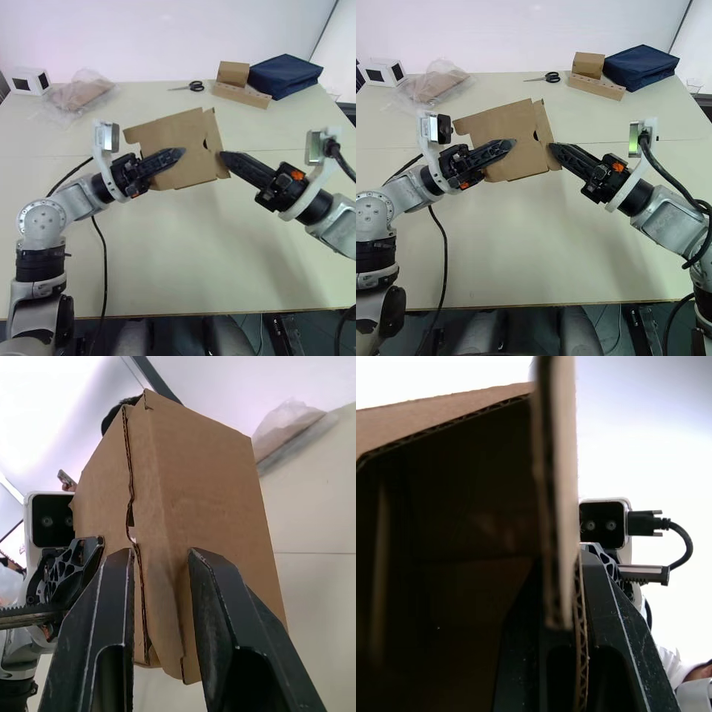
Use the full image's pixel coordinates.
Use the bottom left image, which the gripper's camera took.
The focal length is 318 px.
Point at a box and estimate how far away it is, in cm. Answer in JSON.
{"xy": [192, 494], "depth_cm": 11.3}
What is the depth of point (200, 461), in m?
0.119
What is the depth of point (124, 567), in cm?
8.1
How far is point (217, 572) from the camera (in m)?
0.076
